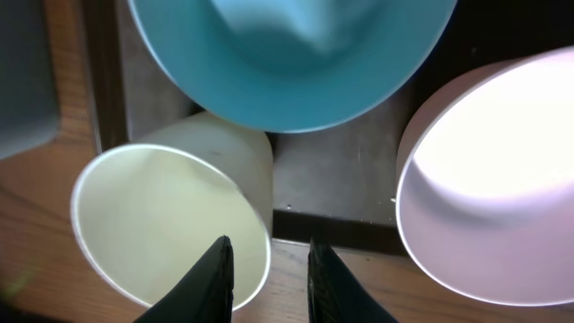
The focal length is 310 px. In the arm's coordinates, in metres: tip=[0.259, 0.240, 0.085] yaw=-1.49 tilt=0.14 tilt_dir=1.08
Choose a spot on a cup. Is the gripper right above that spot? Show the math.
Cup: at (172, 191)
Where the gripper would land: (270, 237)
Error right in the image: about -0.056 m
Error up in the image: about -0.010 m (as if seen from straight overhead; perspective puts the point's pixel above the landing spot)
Image right, in the arm's axes = (cos(yaw), sin(yaw)) = (cos(-1.49), sin(-1.49)) = (0.081, -0.997)
Image up, in the arm's axes = (-sin(yaw), cos(yaw)) = (0.997, 0.081)
Move = error right * image right + error up * image up = -0.056 * (0.081, -0.997) + (-0.010) * (0.997, 0.081) = (-0.015, 0.055) m
New position = tip + move = (0.259, 0.240) + (-0.015, 0.055) = (0.244, 0.295) m
Length of the move = sqrt((-0.015)^2 + 0.055^2) = 0.057 m
Lined up (within 0.02 m)? 0.057 >= 0.02, so no
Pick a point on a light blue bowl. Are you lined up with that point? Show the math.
Light blue bowl: at (300, 98)
Where the gripper would land: (270, 237)
Error right in the image: about 0.007 m
Error up in the image: about 0.038 m
Image right, in the arm's axes = (cos(yaw), sin(yaw)) = (cos(-1.49), sin(-1.49)) = (0.081, -0.997)
Image up, in the arm's axes = (-sin(yaw), cos(yaw)) = (0.997, 0.081)
Move = error right * image right + error up * image up = 0.007 * (0.081, -0.997) + 0.038 * (0.997, 0.081) = (0.038, -0.004) m
New position = tip + move = (0.259, 0.240) + (0.038, -0.004) = (0.297, 0.236) m
Length of the move = sqrt(0.038^2 + (-0.004)^2) = 0.038 m
Lined up (within 0.02 m)? 0.038 >= 0.02, so no
